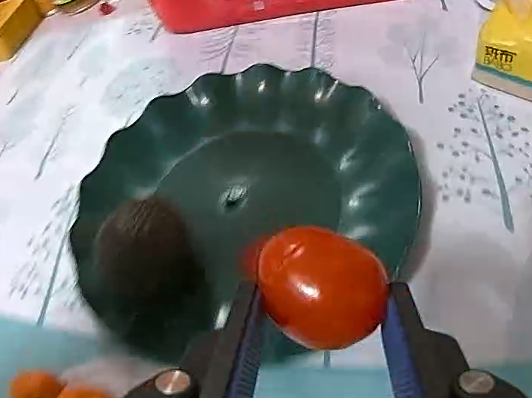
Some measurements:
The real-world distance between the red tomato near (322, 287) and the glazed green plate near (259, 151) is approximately 23.6 centimeters.
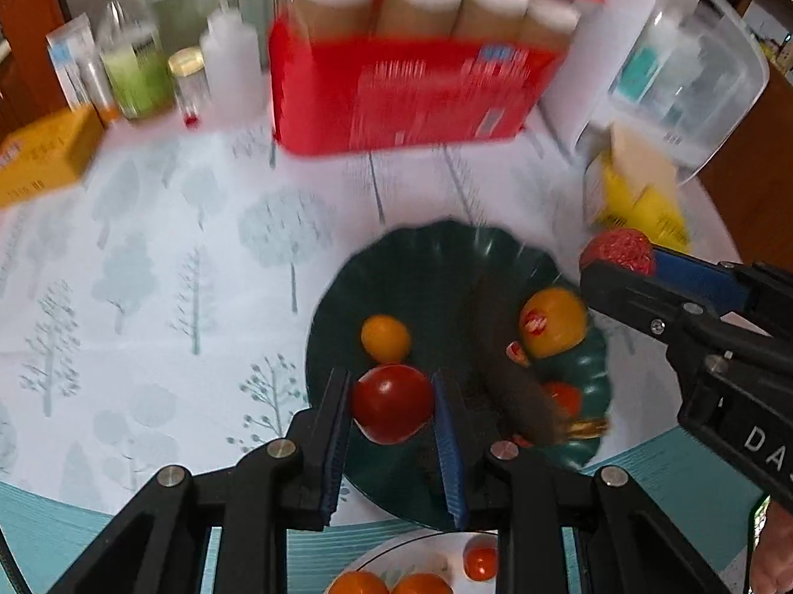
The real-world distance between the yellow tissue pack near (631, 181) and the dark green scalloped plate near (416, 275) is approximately 25.5 centimeters.
